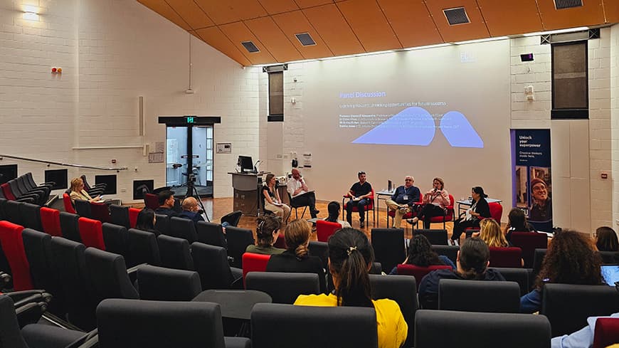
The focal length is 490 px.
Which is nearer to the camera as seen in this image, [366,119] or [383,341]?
[383,341]

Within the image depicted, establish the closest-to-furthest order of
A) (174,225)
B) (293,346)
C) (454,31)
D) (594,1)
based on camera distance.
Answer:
1. (293,346)
2. (174,225)
3. (594,1)
4. (454,31)

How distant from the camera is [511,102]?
9.57m

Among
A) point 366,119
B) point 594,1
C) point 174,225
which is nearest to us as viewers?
point 174,225

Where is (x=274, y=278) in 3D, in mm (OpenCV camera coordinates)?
(-203, 602, 2820)

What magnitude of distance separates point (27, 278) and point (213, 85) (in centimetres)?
984

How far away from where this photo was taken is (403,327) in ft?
6.82

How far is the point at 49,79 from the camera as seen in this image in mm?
11516

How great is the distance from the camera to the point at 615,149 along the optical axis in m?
8.16

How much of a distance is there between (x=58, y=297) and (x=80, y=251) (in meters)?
0.73

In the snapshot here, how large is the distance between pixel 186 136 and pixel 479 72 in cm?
781

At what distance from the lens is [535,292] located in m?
2.96

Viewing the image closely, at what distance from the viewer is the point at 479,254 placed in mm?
3143

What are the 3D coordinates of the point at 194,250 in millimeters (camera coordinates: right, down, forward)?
(-948, 628, 4039)

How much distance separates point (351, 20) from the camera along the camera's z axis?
1033cm

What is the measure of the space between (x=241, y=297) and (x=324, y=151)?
10087 mm

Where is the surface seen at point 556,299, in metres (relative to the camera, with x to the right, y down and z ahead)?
(1.37, 0.69, 2.71)

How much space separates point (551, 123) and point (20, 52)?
11.3 meters

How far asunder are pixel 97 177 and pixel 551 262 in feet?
37.8

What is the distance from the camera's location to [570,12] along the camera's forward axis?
810cm

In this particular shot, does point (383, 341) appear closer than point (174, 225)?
Yes

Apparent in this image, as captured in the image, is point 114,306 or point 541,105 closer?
point 114,306

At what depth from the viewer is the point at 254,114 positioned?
14.1 meters
